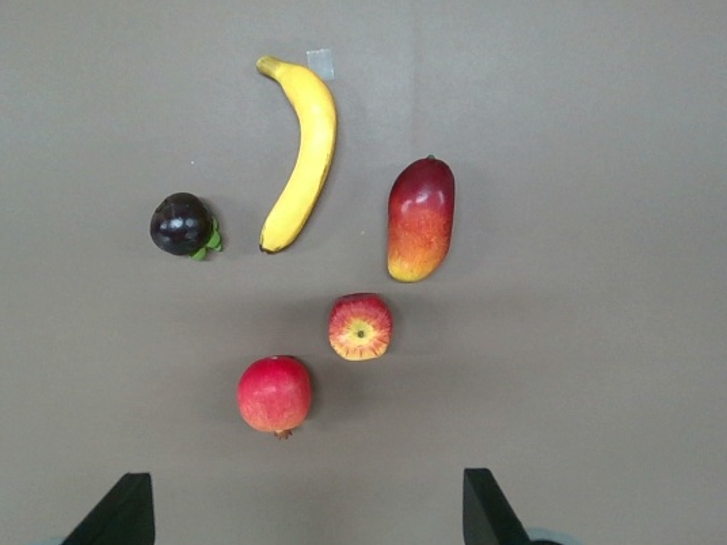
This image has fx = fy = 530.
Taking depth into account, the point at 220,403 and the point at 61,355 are 0.190 meters apart.
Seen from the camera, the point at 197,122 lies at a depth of 0.534 meters.
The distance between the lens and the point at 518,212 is 0.545 meters.
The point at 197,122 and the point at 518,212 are 0.342 meters apart.
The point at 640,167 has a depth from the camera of 0.534 meters.
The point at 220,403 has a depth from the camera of 0.591 meters.
